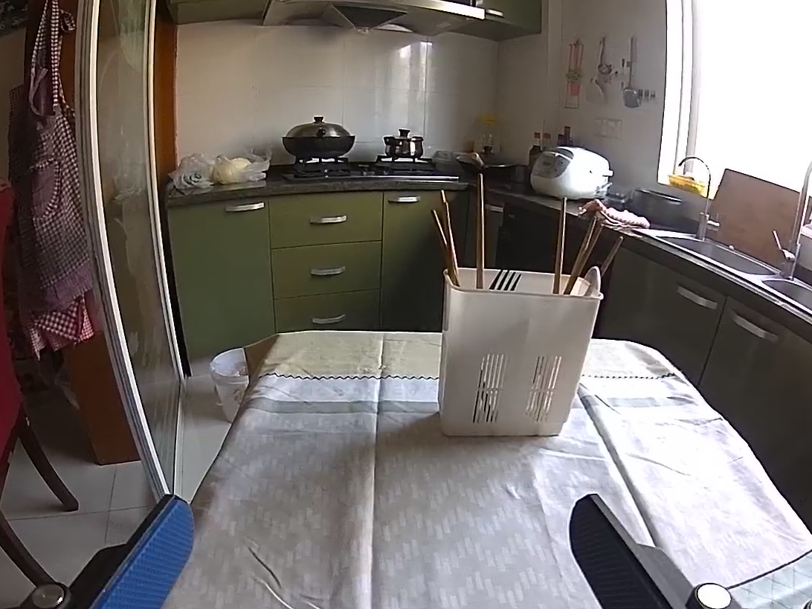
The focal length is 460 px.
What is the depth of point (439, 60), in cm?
203.7
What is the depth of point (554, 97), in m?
1.861
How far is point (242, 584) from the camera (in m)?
0.298
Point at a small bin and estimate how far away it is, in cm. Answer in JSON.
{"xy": [229, 371], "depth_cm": 168.7}
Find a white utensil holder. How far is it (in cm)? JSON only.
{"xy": [514, 351], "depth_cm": 40.6}
